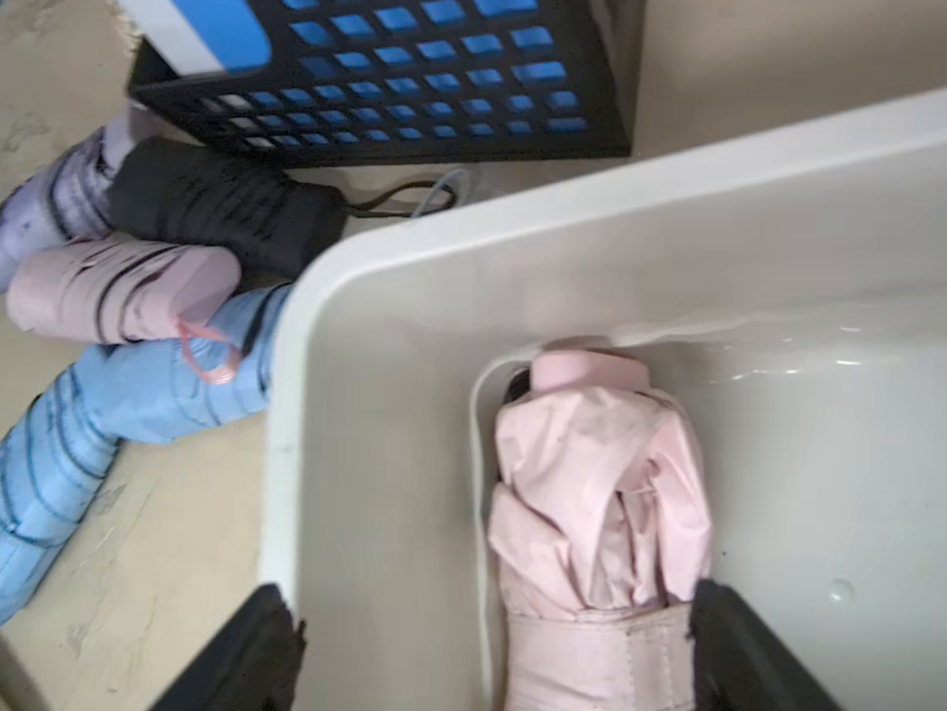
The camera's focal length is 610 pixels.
Measure how far the pink umbrella is from the gripper's fingertips. In cm, please. Round it. roughly 11 centimeters
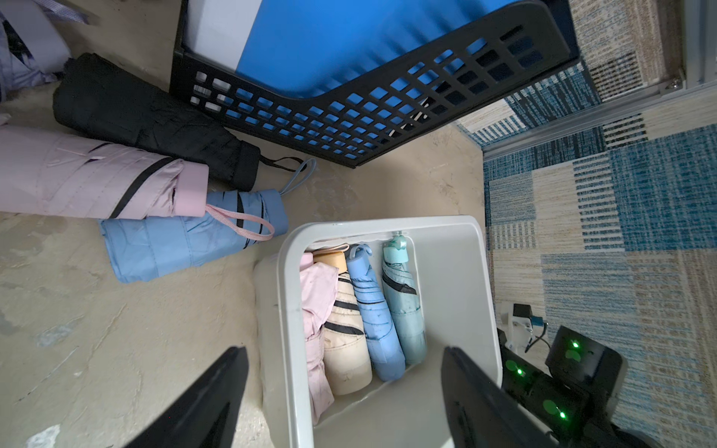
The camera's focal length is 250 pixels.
Measure how far the storage box located at (392, 414) is from the gripper's fingertips. In cm, please. Round it. roughly 24 centimeters
